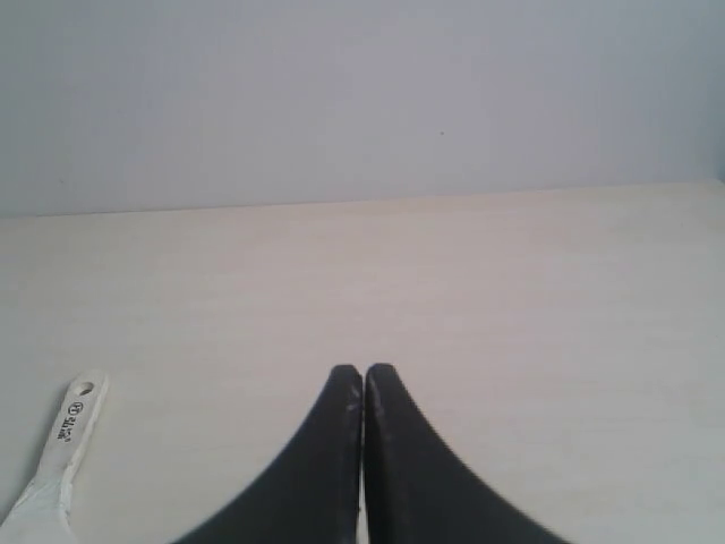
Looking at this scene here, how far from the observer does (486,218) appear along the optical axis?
25.29 inches

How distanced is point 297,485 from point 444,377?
14.06 inches

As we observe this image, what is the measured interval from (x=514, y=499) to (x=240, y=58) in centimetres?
50.2

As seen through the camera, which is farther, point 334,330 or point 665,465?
point 334,330

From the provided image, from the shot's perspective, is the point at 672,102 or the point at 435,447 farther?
the point at 672,102

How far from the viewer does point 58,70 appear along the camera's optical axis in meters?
0.615

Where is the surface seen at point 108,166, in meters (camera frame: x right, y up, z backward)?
(-0.303, 0.101, -0.675)

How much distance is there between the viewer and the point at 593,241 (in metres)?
0.584

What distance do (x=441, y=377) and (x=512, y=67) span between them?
1.216 feet

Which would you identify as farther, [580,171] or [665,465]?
[580,171]

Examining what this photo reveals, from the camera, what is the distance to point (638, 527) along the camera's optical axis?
312mm

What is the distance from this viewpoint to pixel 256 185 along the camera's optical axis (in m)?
0.692

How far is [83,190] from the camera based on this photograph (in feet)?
2.269

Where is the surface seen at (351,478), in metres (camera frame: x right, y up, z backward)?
(-0.001, -0.031, -0.077)

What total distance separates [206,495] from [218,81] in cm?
44.4

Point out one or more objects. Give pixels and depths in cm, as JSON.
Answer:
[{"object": "paint brush", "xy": [60, 455], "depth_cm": 36.7}]

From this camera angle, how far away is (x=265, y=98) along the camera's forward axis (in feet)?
2.075

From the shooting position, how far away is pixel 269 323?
0.484 metres
